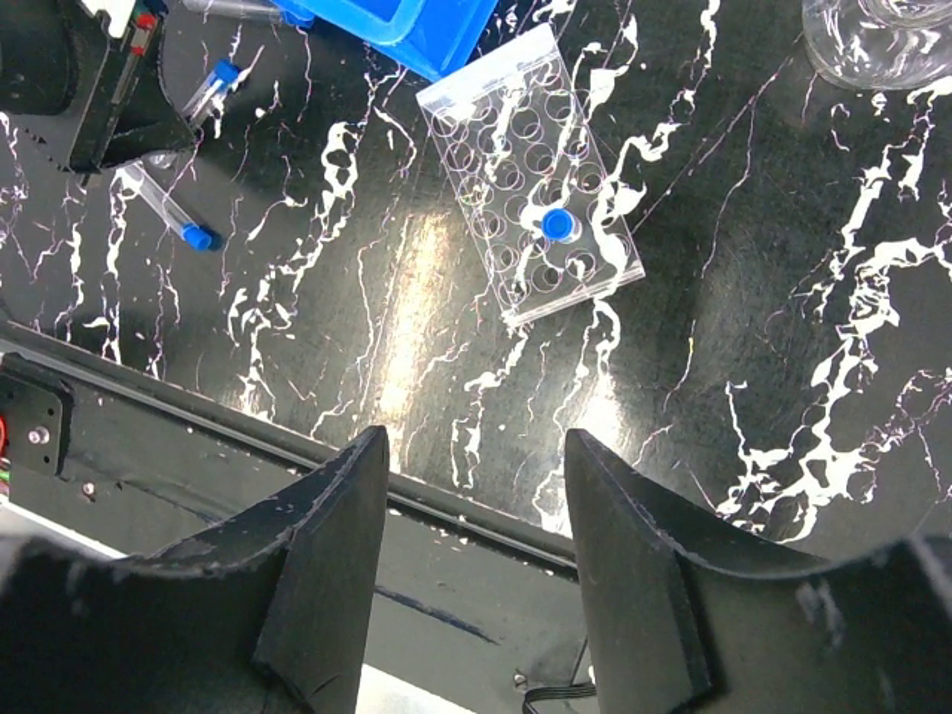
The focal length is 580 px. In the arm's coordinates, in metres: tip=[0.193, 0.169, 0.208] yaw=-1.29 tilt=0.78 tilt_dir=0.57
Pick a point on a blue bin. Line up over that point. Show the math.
Blue bin: pixel (432, 36)
Where the gripper would land: (573, 353)
Gap right in the picture ≈ -0.062 m
Gap up in the picture ≈ 0.159 m
Picture right, in the arm's axes = (cos(yaw), sin(yaw)) = (cos(-1.29), sin(-1.29)) = (0.277, -0.961)
Picture up, in the arm's axes = (-sin(yaw), cos(yaw)) = (0.961, 0.277)
Move = gap right * picture right + gap up * picture up = -0.062 * (0.277, -0.961) + 0.159 * (0.961, 0.277) = (0.136, 0.104) m
Goal = tip + move = (0.193, 0.169) + (0.136, 0.104) = (0.329, 0.273) m
Distance to move = sqrt(0.136^2 + 0.104^2) = 0.171 m
Lined up before moving (within 0.02 m)? 0.171 >= 0.02, so no
